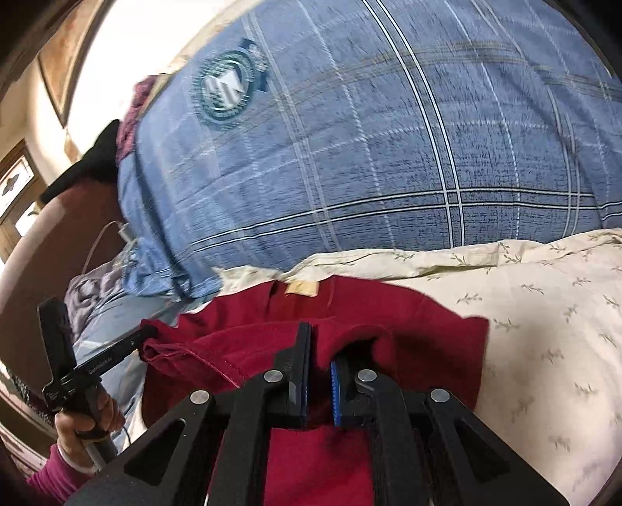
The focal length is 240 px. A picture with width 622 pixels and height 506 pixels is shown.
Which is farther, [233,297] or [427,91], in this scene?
[233,297]

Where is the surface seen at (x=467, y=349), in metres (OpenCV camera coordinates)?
(0.115, 0.063, 0.149)

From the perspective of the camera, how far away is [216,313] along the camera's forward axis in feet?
1.089

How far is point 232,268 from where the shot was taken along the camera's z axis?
0.404 metres

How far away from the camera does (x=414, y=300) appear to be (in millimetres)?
211

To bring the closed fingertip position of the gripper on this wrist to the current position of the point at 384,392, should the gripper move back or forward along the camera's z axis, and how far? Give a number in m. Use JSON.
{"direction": "back", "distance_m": 0.062}

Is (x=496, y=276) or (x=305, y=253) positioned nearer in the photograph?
(x=496, y=276)

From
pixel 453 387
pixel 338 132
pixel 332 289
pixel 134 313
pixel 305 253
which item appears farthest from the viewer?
pixel 134 313

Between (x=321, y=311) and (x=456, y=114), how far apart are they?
25.3cm

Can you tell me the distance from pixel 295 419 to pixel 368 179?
0.235 meters

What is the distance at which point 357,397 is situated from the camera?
7.0 centimetres

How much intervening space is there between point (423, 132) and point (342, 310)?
0.200 m

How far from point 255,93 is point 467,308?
1.133 ft

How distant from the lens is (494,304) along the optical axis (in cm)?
17.2

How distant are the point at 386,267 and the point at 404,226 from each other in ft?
0.162

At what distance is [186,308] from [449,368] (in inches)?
21.66

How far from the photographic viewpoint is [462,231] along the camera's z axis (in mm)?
220

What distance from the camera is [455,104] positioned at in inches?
6.39

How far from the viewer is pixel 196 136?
0.313m

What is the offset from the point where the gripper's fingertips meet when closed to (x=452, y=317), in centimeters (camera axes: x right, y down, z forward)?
(11.7, 0.8, 5.0)

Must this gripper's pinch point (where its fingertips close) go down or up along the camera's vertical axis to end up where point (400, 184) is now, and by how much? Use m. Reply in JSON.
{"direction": "up", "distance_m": 0.121}

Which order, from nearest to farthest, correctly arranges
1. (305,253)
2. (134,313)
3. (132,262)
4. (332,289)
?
(332,289), (305,253), (134,313), (132,262)

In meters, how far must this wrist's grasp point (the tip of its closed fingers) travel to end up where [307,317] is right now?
0.141

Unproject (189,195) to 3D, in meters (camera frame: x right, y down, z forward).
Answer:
(-0.226, -0.128, 0.378)

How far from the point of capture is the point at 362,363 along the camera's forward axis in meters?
0.086

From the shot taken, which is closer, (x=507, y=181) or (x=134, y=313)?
(x=507, y=181)

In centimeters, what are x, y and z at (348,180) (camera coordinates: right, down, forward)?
(3.7, -9.4, 25.1)
